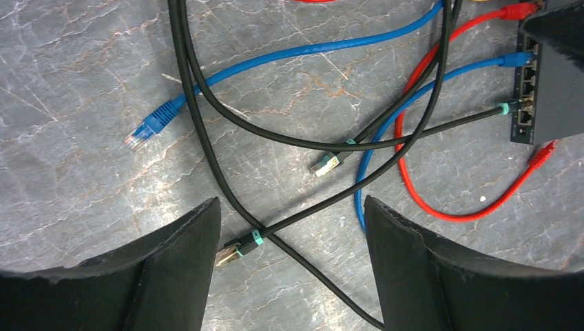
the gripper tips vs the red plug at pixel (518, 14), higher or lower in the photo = Lower.
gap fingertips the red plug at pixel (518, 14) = 28.9 cm.
